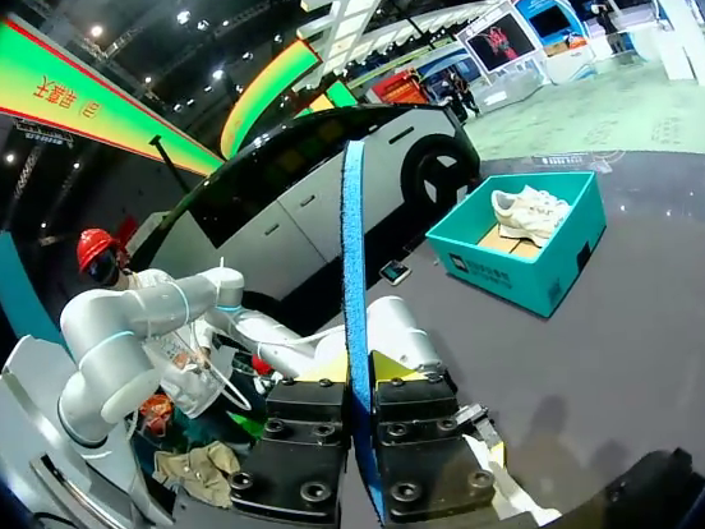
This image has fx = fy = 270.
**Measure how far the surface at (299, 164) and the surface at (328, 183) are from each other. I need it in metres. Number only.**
0.36

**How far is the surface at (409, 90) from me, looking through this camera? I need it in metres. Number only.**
5.79

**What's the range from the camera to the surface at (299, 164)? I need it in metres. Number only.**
2.50

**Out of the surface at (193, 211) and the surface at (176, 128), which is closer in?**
surface at (193, 211)

